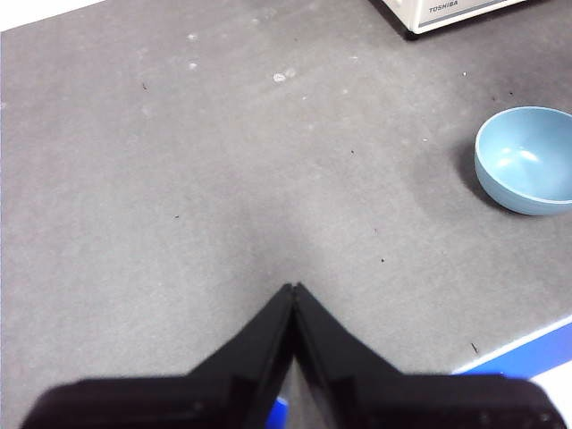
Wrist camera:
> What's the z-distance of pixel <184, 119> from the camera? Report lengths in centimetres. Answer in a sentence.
The range from the camera to pixel <184, 119> is 53.8 centimetres.
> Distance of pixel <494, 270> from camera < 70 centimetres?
yes
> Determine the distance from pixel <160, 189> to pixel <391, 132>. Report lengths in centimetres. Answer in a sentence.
A string stretched from pixel <160, 189> to pixel <391, 132> would measure 28.4 centimetres.
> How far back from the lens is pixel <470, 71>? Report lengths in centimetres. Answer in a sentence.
Looking through the camera, pixel <470, 71> is about 52.8 centimetres away.
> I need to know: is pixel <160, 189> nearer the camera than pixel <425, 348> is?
no
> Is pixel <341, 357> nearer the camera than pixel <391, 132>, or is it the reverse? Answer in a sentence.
Out of pixel <341, 357> and pixel <391, 132>, closest to the camera is pixel <341, 357>.
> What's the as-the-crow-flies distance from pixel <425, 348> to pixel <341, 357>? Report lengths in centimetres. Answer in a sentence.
Taking depth into account, pixel <425, 348> and pixel <341, 357> are 30.3 centimetres apart.
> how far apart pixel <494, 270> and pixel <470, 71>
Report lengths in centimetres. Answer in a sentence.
A string stretched from pixel <494, 270> to pixel <470, 71> would measure 28.0 centimetres.
